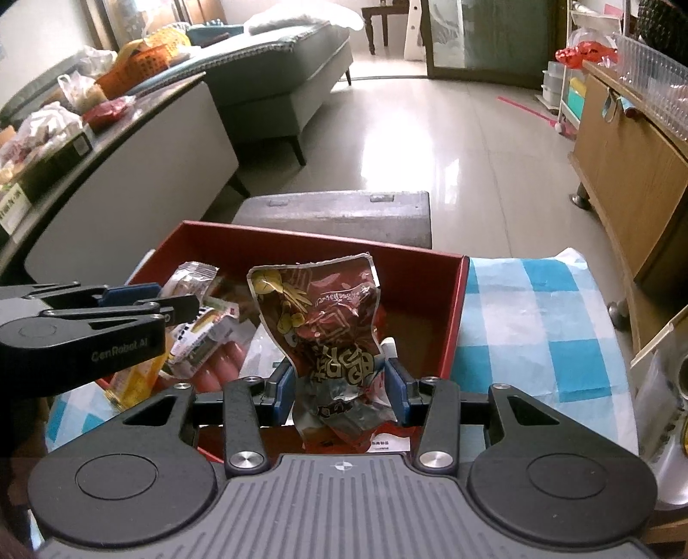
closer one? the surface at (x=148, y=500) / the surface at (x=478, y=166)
The surface at (x=148, y=500).
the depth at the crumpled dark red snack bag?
138 millimetres.
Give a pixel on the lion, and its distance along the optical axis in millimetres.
No lion in view, so I can't say.
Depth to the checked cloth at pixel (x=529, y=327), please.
244 millimetres.
